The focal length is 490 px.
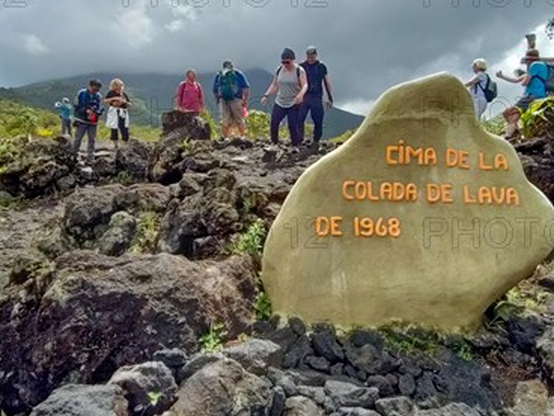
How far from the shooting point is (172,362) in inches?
147

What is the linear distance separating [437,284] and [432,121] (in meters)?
1.66

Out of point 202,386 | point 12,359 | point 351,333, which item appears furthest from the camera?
point 351,333

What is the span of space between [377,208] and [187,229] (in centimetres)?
225

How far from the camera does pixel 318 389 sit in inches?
150

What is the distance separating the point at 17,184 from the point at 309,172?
8740mm

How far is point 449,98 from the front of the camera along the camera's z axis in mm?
5122

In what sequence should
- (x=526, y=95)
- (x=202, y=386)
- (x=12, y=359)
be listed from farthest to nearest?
(x=526, y=95) → (x=12, y=359) → (x=202, y=386)

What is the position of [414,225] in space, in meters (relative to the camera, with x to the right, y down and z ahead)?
(1.38, 0.17, 4.98)

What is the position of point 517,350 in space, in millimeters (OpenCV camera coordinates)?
(2326, 1375, 4850)

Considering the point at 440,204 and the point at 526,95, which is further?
the point at 526,95

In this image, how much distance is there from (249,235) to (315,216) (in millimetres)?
1101

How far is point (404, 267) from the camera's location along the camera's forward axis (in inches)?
193

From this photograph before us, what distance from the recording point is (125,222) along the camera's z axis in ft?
20.8

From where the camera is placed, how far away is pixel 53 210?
10.2 m

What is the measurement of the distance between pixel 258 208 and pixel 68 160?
286 inches

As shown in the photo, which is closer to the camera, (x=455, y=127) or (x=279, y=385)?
(x=279, y=385)

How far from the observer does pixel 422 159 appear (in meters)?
5.05

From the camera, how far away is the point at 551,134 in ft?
26.9

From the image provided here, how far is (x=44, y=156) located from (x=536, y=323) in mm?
10654

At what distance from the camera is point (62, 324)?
152 inches

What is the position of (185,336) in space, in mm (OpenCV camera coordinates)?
(-738, 1036, 3992)
